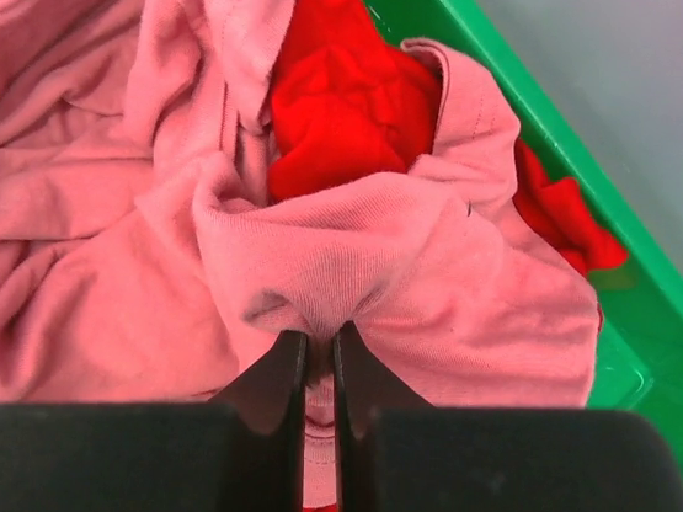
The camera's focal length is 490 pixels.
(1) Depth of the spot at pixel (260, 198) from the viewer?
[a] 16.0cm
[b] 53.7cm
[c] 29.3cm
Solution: a
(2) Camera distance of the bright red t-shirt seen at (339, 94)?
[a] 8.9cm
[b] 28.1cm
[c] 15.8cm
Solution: c
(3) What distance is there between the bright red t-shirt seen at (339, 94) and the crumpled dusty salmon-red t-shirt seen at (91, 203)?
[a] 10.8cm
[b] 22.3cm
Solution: a
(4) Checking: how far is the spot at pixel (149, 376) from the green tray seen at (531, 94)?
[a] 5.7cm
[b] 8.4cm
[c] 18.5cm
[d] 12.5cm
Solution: c
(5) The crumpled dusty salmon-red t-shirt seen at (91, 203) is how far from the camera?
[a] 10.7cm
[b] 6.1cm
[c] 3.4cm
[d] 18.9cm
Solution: d
